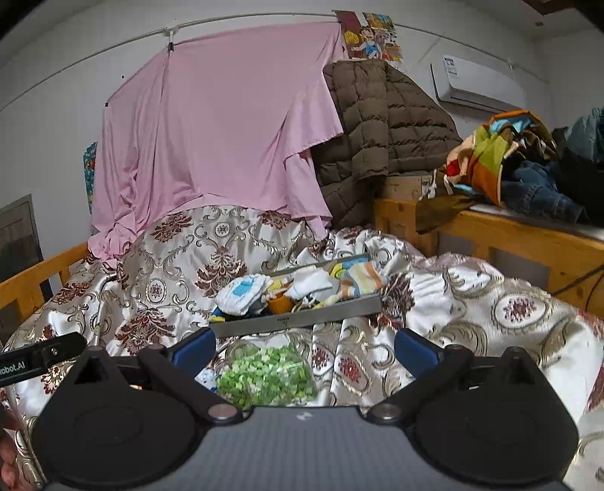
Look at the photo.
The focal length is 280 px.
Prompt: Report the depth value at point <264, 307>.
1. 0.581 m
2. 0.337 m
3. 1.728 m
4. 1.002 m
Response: 1

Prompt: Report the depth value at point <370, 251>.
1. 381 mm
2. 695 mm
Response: 2

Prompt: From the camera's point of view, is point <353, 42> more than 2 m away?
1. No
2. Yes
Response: 1

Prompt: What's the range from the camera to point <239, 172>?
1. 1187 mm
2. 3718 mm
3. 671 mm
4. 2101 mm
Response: 1

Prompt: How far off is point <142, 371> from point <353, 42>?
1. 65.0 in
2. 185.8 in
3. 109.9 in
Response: 1

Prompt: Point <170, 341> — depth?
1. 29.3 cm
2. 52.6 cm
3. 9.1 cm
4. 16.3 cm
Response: 2

